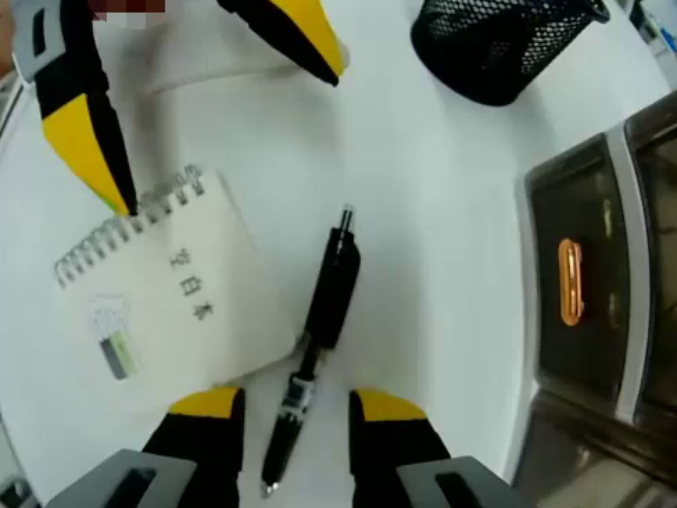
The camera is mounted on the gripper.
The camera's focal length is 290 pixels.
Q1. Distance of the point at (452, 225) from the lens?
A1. It's about 5.3 inches away.

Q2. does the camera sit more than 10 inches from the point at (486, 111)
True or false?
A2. False.

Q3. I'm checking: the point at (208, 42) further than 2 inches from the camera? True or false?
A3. True.

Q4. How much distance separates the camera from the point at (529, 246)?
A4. It's roughly 5.3 inches from the lens.

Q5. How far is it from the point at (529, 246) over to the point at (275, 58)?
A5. About 6.6 inches, straight-line.

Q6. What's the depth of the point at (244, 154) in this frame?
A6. It's about 5.1 inches away.

